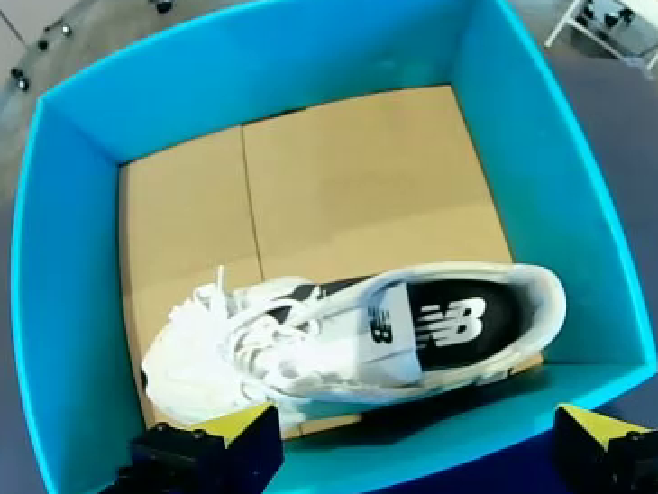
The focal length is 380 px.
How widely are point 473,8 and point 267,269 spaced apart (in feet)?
0.897

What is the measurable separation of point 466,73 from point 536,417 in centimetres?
29.1

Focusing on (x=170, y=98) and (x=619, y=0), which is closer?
(x=170, y=98)

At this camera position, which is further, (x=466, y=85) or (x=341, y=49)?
(x=466, y=85)

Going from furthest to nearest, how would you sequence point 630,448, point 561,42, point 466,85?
1. point 561,42
2. point 466,85
3. point 630,448

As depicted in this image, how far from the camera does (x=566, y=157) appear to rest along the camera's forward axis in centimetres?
19.3

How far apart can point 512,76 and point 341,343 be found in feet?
0.709

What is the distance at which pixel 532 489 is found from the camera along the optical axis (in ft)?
0.799

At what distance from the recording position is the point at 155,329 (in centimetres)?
31.0

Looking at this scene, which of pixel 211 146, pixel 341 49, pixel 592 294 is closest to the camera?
pixel 592 294

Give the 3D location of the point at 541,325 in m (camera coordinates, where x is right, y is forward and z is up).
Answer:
(0.114, 0.179, -0.042)

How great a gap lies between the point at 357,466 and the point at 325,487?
2.4 cm

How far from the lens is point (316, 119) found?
0.348 m

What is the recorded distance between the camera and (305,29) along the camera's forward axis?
0.848 ft

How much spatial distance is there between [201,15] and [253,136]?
1.650m

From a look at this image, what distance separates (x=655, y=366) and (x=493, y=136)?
8.70 inches

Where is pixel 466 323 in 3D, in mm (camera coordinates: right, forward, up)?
(93, 245, -53)

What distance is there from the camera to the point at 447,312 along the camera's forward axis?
0.814ft

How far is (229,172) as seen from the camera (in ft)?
1.120

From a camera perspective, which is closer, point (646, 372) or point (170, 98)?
point (646, 372)

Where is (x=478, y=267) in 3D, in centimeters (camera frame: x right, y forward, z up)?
(8.6, 20.8, -1.2)

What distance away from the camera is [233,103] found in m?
0.323

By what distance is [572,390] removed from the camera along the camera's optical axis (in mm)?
162
